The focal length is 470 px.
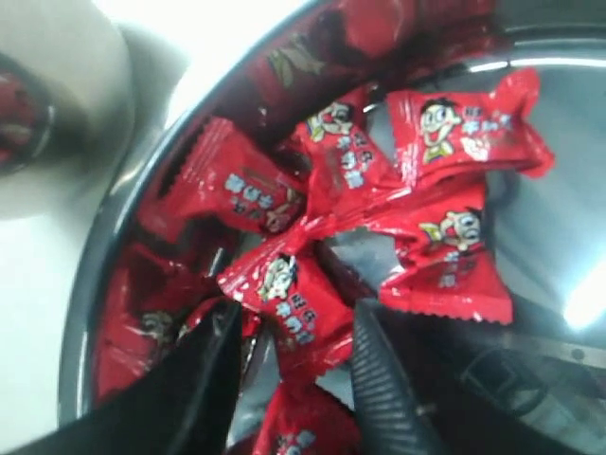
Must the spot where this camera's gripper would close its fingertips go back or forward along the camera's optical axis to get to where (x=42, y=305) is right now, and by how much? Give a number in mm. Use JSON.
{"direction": "forward", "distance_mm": 49}

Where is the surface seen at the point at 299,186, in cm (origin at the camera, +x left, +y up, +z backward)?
(0.1, 0.5, -12.7)

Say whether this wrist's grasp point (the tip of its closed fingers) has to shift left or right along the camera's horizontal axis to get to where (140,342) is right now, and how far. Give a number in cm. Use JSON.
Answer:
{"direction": "left", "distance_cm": 4.5}

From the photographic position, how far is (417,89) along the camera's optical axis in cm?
12.5

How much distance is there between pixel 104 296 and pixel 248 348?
0.134 ft

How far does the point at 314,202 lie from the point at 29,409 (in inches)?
5.41

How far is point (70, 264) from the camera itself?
0.165m

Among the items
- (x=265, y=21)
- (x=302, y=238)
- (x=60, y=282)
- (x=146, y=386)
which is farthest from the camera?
(x=60, y=282)

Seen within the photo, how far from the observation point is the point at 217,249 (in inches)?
5.47

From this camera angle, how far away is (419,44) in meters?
0.116

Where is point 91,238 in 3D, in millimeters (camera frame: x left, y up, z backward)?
(53, -8, -118)

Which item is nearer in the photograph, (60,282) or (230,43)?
(230,43)

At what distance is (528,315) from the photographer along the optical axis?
121 mm

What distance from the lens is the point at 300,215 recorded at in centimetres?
13.1

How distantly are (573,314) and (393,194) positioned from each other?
0.178 feet

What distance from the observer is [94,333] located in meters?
0.122

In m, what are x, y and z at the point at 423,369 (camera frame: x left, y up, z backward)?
(-0.022, -0.029, -0.084)

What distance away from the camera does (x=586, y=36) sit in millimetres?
111

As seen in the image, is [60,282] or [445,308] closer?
[445,308]

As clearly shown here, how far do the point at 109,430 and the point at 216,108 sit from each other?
73 mm

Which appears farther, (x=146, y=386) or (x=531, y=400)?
(x=531, y=400)

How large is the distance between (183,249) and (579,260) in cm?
10.3

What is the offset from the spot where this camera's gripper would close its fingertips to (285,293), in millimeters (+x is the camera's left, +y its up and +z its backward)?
(4, 9, -2)

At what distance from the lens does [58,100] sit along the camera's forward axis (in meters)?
0.113

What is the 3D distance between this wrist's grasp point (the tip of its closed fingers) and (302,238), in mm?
24

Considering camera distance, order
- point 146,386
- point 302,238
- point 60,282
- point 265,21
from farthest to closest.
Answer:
point 60,282 > point 302,238 > point 265,21 > point 146,386

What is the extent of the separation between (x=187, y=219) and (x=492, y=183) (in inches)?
3.17
